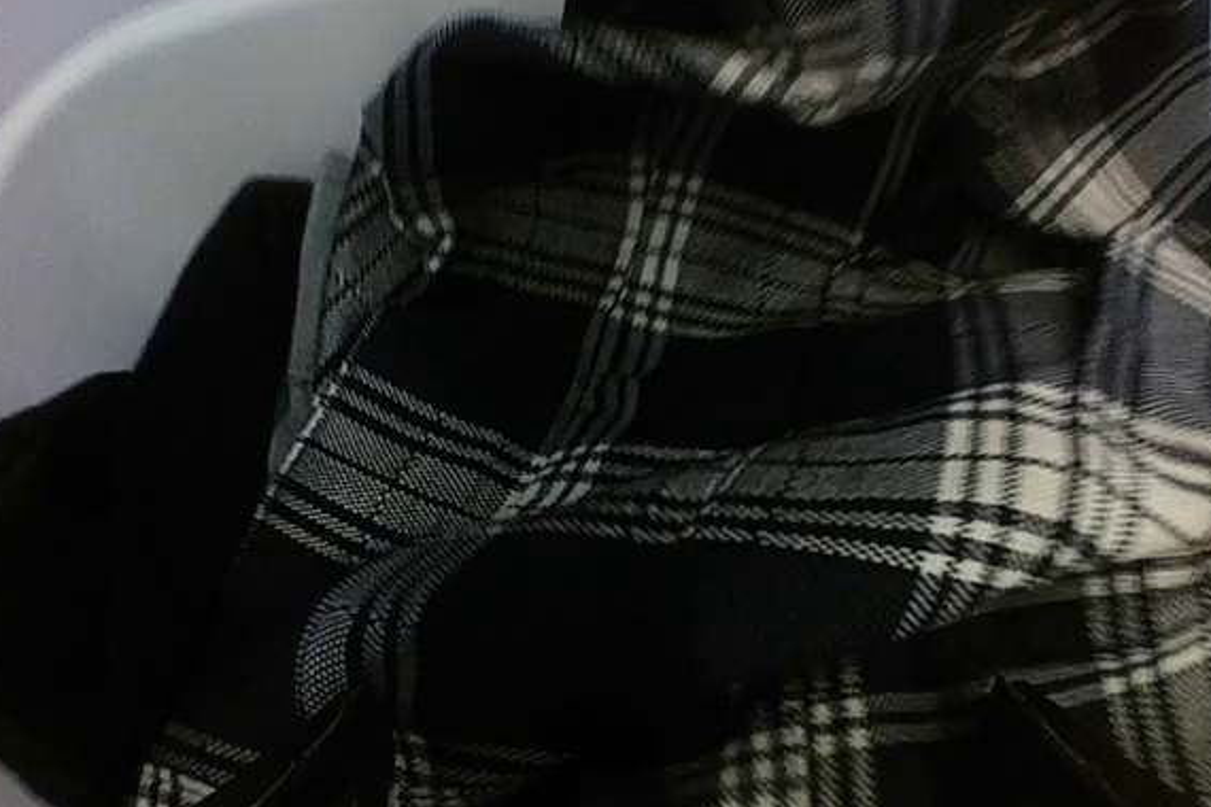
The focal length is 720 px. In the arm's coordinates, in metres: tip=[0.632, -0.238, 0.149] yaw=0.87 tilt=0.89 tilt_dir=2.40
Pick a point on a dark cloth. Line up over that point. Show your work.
Dark cloth: at (124, 485)
Spot straight below the gripper: (685, 739)
Offset right in the image ≈ -0.106 m
Offset up in the image ≈ 0.035 m
Image right, in the arm's axes = (cos(yaw), sin(yaw)) = (cos(0.87), sin(0.87)) = (0.645, 0.764)
Image up, in the arm's axes = (-sin(yaw), cos(yaw)) = (-0.764, 0.645)
Move = offset right × image right + offset up × image up = -0.106 × (0.645, 0.764) + 0.035 × (-0.764, 0.645) = (-0.095, -0.058) m
New position = tip + move = (0.632, -0.238) + (-0.095, -0.058) = (0.537, -0.296) m
Distance to move = √((-0.095)² + (-0.058)²) = 0.111 m
Lined up before the move (within 0.02 m)? 0.111 ≥ 0.02, so no
